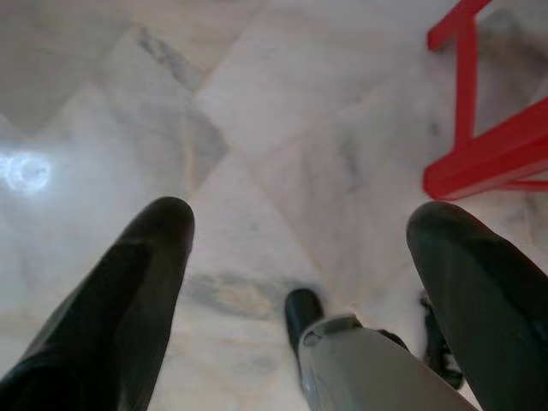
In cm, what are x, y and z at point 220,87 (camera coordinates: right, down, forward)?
(-10.4, -22.4, 67.7)

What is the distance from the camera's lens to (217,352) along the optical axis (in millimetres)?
626

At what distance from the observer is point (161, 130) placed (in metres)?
0.670

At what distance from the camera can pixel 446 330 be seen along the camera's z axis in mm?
84

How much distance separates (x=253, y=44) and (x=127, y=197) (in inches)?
15.16

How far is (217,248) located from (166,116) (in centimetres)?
27.3

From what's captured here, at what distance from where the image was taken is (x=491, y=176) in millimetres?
488

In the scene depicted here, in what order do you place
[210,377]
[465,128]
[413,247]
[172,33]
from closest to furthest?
[413,247] → [465,128] → [210,377] → [172,33]

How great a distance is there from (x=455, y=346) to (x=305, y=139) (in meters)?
0.603

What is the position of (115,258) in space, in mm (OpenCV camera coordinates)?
(-31, 11, 68)

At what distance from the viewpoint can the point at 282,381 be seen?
0.619m

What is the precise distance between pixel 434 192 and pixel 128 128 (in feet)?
1.917

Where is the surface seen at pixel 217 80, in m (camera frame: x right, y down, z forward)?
(-0.110, -0.238, 0.678)

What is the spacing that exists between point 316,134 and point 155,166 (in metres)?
0.312

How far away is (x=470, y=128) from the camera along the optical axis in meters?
0.527

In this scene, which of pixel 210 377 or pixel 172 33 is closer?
pixel 210 377

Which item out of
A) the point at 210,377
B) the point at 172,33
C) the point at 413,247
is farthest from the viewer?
the point at 172,33

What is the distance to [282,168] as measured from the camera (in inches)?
25.90

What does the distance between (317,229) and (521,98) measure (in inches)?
20.13

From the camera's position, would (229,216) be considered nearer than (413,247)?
No

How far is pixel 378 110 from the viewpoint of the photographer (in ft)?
2.195

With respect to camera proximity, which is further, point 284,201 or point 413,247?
point 284,201

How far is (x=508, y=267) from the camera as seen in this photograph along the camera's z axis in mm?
67
